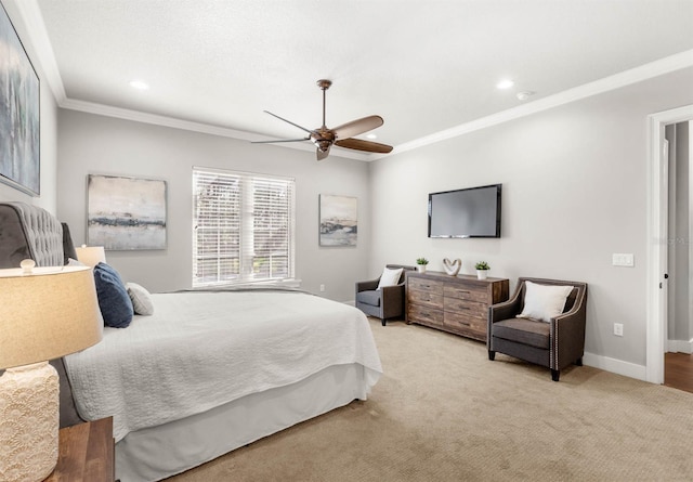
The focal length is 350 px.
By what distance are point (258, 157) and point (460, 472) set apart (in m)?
4.49

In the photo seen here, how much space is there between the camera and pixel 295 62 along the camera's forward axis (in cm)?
297

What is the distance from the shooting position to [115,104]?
13.0 ft

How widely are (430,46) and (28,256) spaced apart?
111 inches

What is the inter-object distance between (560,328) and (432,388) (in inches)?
49.0

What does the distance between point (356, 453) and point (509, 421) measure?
3.67 ft

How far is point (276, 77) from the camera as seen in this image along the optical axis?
3258mm

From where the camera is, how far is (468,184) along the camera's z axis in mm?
4727

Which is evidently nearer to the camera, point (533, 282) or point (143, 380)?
point (143, 380)

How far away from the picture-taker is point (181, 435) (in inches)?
74.9

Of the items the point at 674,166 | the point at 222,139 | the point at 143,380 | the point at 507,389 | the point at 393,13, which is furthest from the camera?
the point at 222,139

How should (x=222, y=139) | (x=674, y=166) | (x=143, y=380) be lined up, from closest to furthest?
(x=143, y=380) < (x=674, y=166) < (x=222, y=139)

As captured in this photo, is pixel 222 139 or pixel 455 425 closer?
pixel 455 425

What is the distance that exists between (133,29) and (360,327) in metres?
2.71

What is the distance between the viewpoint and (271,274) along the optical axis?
531 cm

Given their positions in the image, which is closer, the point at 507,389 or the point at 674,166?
the point at 507,389

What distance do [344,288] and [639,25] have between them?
4.74 m

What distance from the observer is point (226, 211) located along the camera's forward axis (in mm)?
4938

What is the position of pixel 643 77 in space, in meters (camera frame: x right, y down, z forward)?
(2.61, -1.44, 3.11)

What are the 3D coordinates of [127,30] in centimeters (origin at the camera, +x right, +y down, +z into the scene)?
(-158, -152, 255)

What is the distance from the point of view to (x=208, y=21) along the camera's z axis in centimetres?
242

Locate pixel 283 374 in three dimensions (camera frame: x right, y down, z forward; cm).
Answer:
(-40, 84, 222)

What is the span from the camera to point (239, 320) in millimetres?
2270
